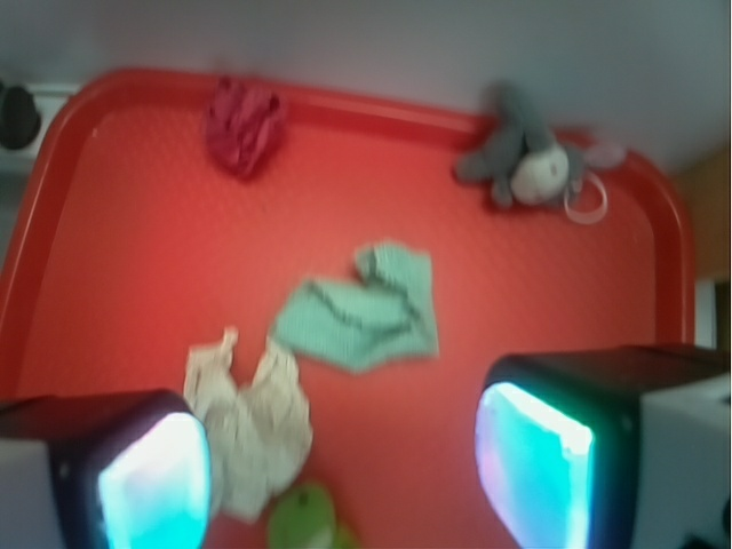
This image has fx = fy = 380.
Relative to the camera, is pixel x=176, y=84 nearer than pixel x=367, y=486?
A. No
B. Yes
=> A. No
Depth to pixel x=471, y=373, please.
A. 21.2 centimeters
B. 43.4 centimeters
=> A. 21.2 centimeters
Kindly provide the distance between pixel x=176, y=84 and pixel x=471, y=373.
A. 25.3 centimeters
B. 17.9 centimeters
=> A. 25.3 centimeters
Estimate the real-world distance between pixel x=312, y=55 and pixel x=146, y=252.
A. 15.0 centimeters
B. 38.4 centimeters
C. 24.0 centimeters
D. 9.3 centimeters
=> A. 15.0 centimeters
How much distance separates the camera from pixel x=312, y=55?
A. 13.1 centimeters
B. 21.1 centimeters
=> B. 21.1 centimeters
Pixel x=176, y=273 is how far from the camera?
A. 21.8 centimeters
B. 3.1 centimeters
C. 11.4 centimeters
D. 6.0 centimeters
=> A. 21.8 centimeters
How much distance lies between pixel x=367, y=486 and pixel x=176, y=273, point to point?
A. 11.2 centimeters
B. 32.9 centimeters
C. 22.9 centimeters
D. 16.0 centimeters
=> D. 16.0 centimeters
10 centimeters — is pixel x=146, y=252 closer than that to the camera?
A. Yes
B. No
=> B. No
